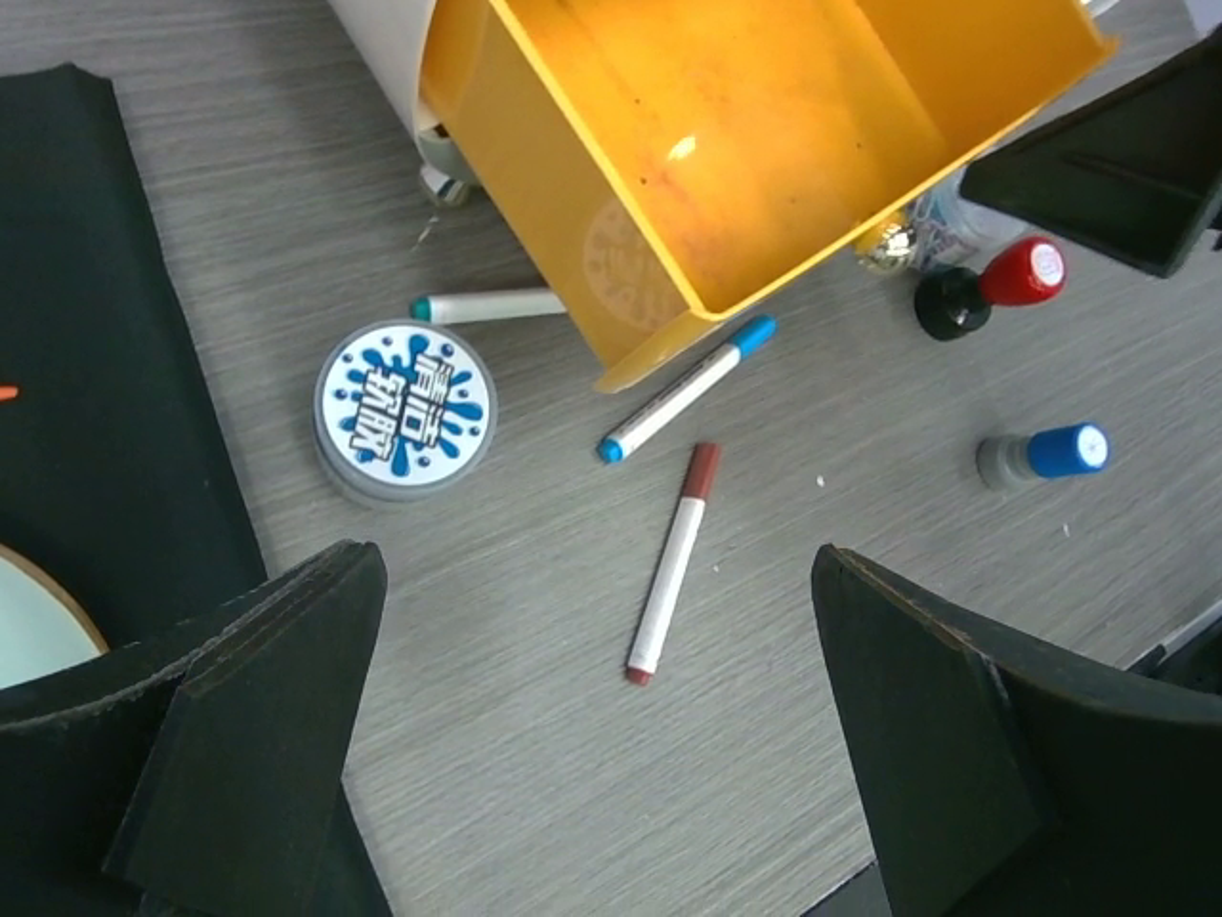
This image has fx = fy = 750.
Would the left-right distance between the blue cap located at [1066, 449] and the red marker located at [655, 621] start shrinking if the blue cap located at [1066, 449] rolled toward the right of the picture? no
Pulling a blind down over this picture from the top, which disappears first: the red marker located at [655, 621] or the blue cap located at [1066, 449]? the blue cap
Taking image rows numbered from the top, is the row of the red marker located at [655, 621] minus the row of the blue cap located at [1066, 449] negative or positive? positive
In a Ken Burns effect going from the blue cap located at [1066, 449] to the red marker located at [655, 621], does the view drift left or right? left
